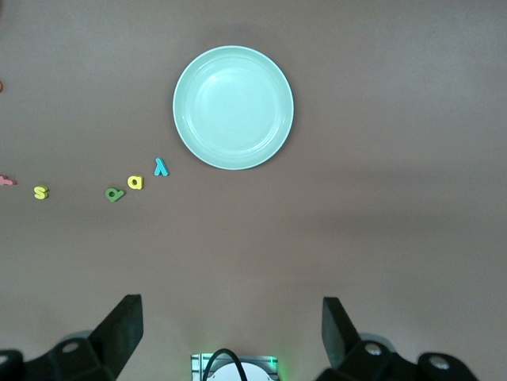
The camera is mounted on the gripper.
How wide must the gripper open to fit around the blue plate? 19.7 cm
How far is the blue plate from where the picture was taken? 51.8 cm
